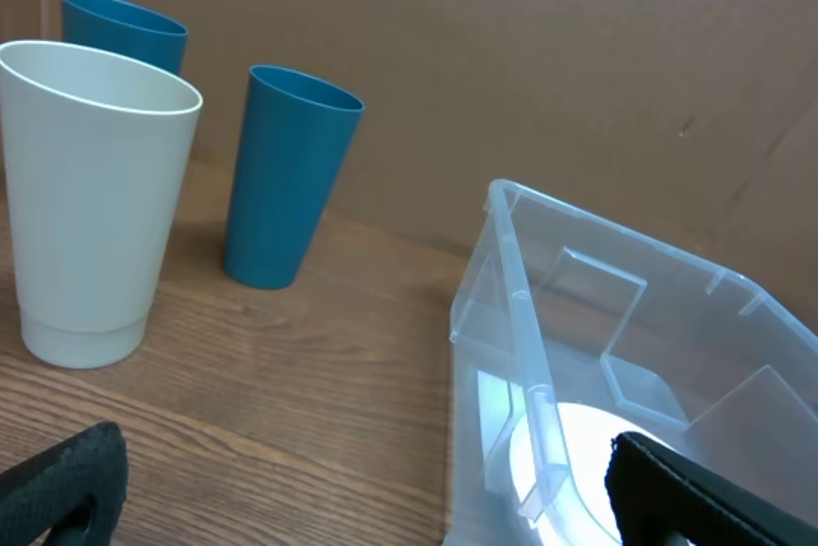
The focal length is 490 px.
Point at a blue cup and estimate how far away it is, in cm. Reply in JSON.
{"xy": [300, 122], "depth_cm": 34.0}
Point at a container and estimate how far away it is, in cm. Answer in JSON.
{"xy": [617, 338], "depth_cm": 51.4}
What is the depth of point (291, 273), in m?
0.430
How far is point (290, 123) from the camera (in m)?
0.342
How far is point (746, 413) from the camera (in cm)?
41.2
